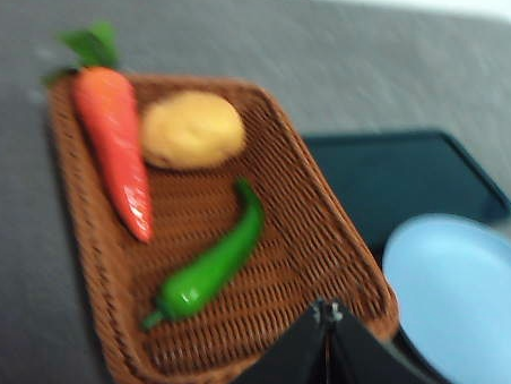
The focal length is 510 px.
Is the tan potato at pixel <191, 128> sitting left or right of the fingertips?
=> left
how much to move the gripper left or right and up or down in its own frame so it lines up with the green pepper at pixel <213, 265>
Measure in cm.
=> 8 centimeters left and 9 centimeters down
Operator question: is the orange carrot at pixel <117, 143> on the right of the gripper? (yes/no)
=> no
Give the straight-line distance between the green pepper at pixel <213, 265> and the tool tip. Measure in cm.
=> about 25 centimeters
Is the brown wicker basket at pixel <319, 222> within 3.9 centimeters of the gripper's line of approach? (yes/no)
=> no
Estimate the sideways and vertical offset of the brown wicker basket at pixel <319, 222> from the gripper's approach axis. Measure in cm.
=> 1 centimeter to the left and 8 centimeters down
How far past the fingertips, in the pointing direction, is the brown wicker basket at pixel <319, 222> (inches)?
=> about 11 inches
